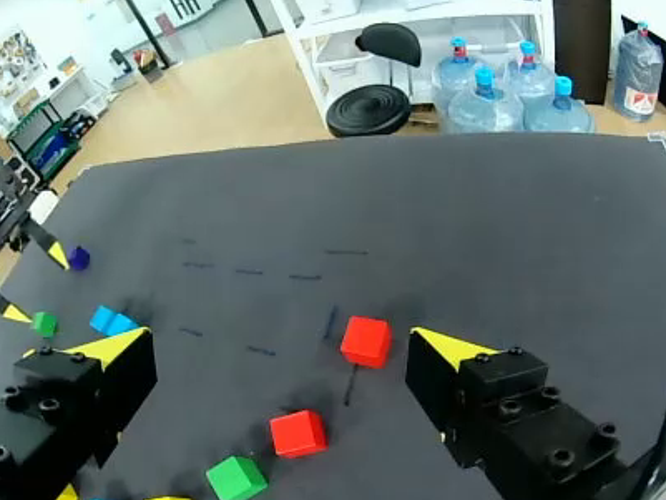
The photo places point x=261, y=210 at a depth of 43 cm.
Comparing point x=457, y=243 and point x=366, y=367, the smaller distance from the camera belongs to point x=366, y=367.
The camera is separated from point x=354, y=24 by 129 cm.
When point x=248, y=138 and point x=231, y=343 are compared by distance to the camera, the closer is point x=231, y=343.
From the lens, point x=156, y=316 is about 37 cm away.
